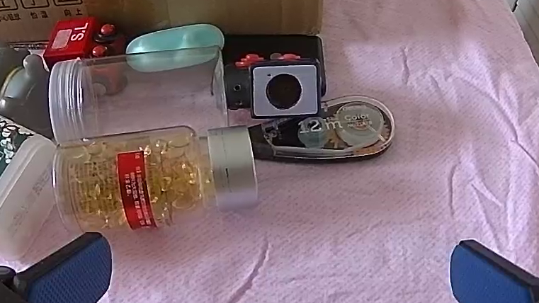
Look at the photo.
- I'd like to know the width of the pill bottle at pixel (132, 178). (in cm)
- 4.4 centimetres.
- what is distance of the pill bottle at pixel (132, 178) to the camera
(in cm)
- 22.2 centimetres.
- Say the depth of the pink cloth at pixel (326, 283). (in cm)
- 23.4 centimetres.
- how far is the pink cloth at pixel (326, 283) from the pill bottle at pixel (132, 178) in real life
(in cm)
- 9.9 centimetres.
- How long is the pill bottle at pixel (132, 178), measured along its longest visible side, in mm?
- 90 millimetres.
